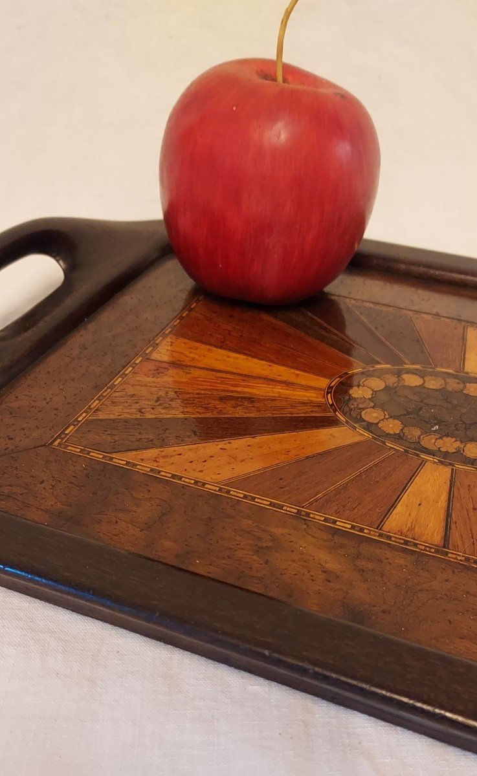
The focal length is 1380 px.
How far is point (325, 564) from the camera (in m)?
0.356
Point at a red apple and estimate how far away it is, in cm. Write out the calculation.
Pixel: (266, 180)
Edges: (262, 301), (271, 61)
Span in the image = √((271 - 262)² + (301 - 61)²) = 240 px
Physical span ≈ 7.8 cm
Depth = focal length × physical span / span in the image = 1380 × 7.8 / 240 = 44.9 cm
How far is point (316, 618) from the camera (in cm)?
34.1
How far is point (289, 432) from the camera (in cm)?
40.4
